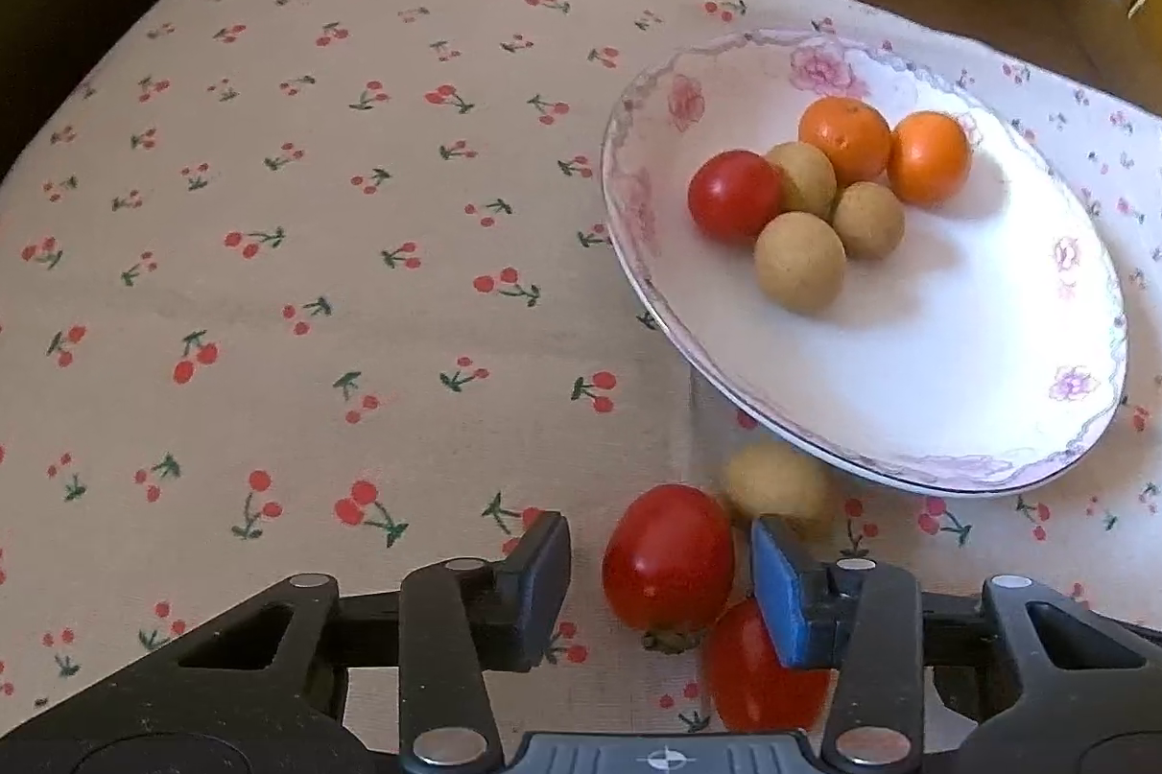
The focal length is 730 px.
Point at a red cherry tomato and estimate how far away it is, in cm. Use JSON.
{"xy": [734, 194], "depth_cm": 20.5}
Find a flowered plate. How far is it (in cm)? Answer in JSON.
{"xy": [968, 363], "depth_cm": 22.1}
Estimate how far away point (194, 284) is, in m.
0.177
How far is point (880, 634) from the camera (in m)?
0.082
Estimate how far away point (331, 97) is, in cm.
22.4
